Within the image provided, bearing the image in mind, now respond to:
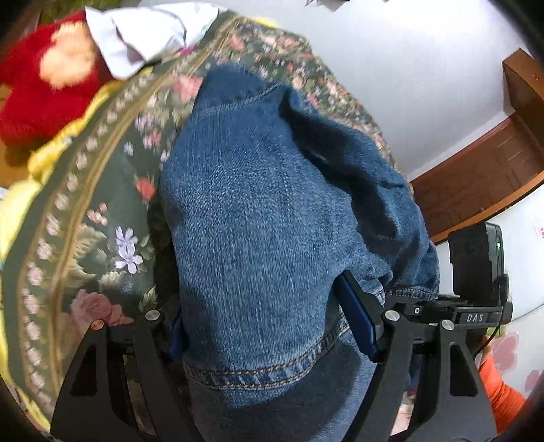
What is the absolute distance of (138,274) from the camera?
0.112 m

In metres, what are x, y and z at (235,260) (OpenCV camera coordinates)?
(-0.016, 0.017, 0.083)

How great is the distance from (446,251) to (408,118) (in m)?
1.182

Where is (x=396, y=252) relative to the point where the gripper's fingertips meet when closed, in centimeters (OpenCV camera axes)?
(9.5, -0.9, 0.8)

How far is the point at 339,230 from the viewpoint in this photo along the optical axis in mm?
116

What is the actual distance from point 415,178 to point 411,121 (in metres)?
0.856

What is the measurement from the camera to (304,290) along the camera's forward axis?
89mm

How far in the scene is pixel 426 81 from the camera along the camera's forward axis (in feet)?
3.409

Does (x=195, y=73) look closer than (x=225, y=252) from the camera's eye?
No

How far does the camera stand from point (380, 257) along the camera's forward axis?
13.9 centimetres

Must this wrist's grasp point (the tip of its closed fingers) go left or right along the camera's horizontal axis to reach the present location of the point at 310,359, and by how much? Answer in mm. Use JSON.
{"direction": "right", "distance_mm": 19}

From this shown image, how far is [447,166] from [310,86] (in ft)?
7.041

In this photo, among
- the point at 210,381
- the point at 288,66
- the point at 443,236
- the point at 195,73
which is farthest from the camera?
the point at 443,236

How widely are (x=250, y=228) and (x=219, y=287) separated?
0.092 feet

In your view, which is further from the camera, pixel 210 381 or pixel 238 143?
pixel 238 143

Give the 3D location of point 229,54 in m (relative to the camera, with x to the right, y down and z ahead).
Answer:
(-0.085, -0.320, 0.307)

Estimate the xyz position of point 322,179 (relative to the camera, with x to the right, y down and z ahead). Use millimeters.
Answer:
(32, -26, 130)

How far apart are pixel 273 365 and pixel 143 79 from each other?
1.003 ft

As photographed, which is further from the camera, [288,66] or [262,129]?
[288,66]

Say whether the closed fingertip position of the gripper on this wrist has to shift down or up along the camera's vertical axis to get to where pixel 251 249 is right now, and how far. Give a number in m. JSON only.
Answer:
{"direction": "up", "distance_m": 0.022}

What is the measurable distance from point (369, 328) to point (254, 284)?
52 millimetres

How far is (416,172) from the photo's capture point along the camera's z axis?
203.8cm

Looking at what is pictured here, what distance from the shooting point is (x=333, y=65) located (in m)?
1.104

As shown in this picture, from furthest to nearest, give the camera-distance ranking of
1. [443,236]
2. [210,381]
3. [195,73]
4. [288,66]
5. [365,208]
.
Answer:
[443,236]
[288,66]
[195,73]
[365,208]
[210,381]

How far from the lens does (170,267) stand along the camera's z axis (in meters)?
0.131

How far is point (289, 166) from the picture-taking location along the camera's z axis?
0.112 meters

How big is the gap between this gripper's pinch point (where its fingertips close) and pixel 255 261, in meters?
0.050
